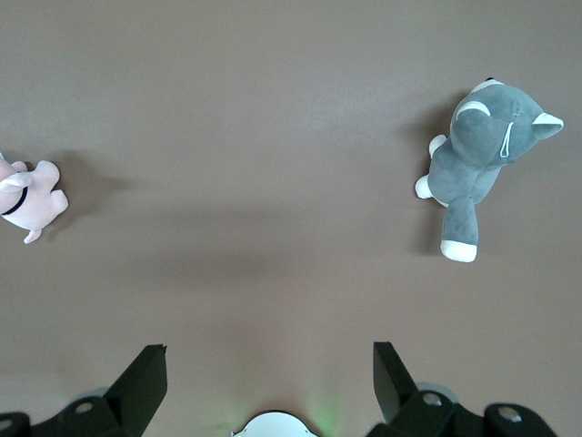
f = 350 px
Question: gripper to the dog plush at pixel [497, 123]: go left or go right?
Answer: right

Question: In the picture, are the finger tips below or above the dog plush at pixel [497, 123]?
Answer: below

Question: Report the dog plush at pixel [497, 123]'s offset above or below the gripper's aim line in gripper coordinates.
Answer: up: 6.0 inches

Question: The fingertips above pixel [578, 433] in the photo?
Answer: yes

